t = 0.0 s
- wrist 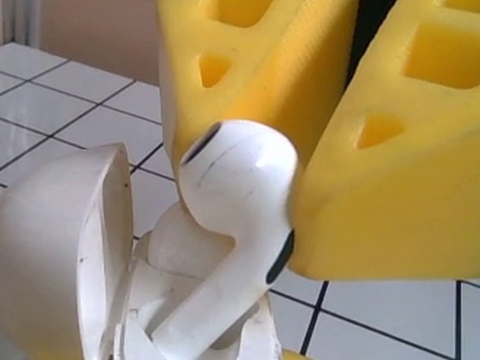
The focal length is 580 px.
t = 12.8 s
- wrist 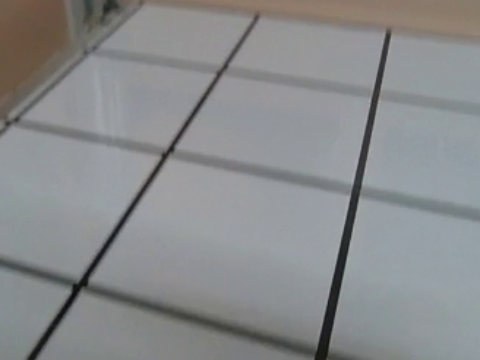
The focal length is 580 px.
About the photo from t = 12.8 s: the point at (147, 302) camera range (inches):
9
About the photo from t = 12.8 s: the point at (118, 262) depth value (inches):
10
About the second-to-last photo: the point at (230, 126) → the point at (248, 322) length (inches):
1
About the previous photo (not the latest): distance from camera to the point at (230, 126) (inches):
3
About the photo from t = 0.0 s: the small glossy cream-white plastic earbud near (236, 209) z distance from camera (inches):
3
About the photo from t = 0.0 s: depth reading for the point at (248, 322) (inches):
3
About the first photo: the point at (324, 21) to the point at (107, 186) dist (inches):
2
